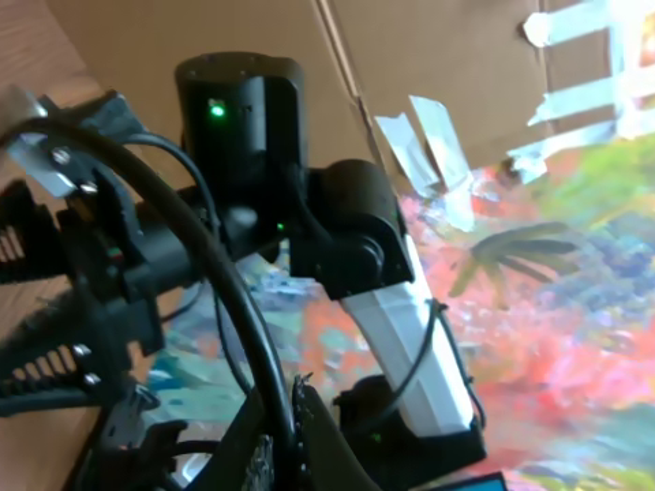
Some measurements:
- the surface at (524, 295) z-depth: 111.2 centimeters.
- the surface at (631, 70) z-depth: 79.1 centimeters.
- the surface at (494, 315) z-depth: 115.4 centimeters.
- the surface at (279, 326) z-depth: 118.1 centimeters.
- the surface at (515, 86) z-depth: 81.2 centimeters.
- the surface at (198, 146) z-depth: 24.1 centimeters.
